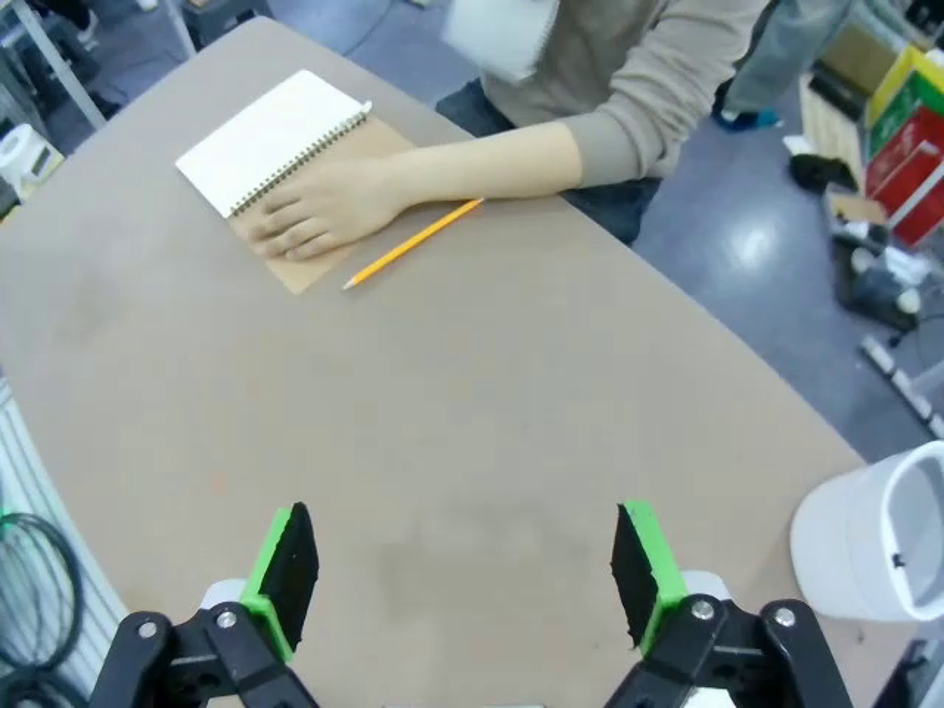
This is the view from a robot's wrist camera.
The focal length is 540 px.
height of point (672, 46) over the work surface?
13.1 cm

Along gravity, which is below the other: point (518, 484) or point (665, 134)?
Point (518, 484)

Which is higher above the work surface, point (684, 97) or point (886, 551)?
Point (886, 551)

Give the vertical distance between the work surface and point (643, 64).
11.0 cm

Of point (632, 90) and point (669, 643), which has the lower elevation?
Point (632, 90)

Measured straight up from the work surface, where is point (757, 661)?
35.0 cm

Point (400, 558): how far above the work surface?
0.0 cm

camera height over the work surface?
44.5 cm

